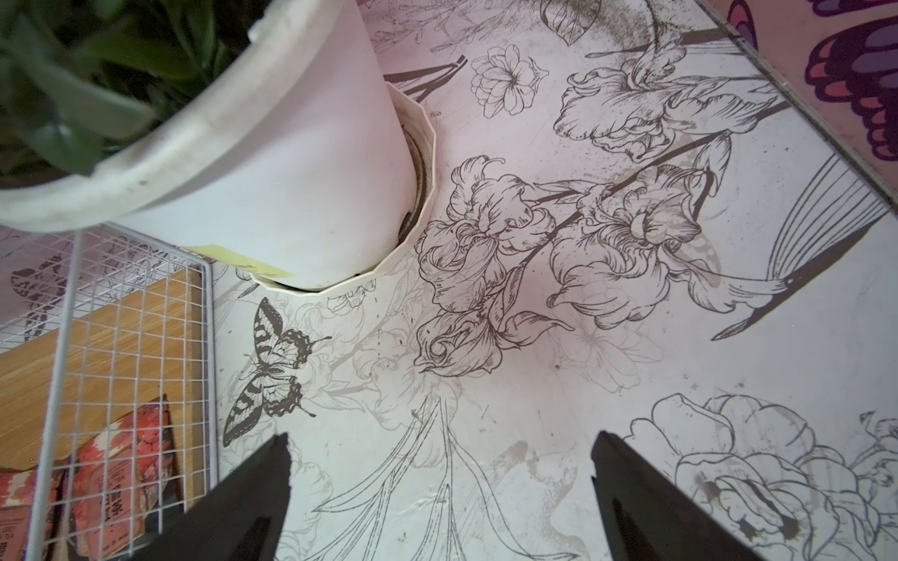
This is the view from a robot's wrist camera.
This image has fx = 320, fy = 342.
> As the gripper's camera sees it, which way, up or down, to aim at the white plant pot at pixel (291, 194)?
up
> If the end effector travels 1.4 in straight along where it's pointed, does it stop short of the white plant pot at pixel (291, 194)?
Yes
> If the gripper were to line up with the white plant pot at pixel (291, 194), would it shift left or right?
left
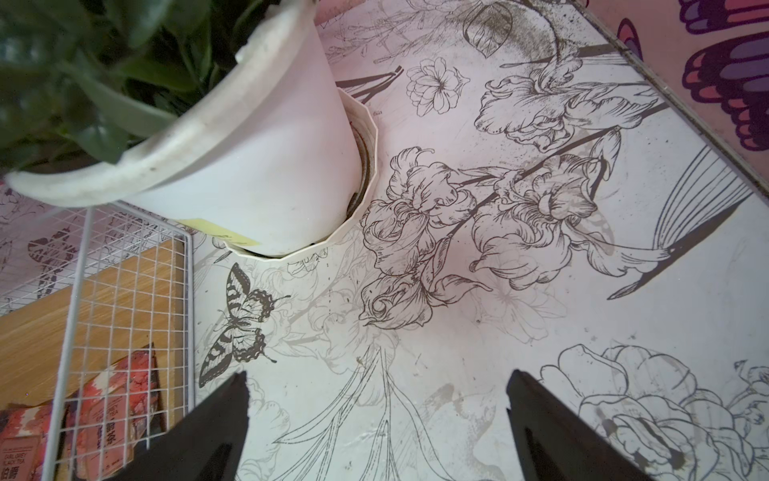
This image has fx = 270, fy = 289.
> As the gripper's camera sees it, which way, up or down, to aim at the white plant pot at pixel (257, 167)?
up
> If the end effector travels 5.1 in straight along where it's pointed, does it stop short of the white plant pot at pixel (257, 167)?
No
> If the gripper were to line up with the white plant pot at pixel (257, 167), would it shift left or right?
left
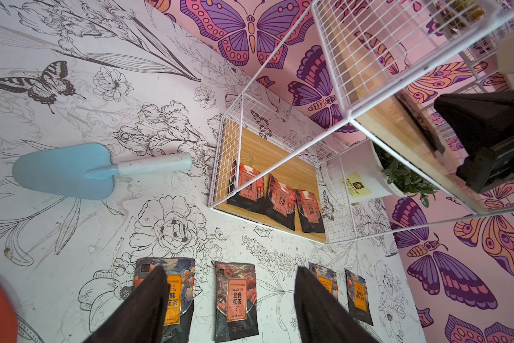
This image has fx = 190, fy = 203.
> If the end effector travels 7.4 in straight along where it's pointed, does it stop short of the trowel at pixel (64, 170)?
No
> If the gripper were to line up with the trowel at pixel (64, 170), would it shift left or right?
left
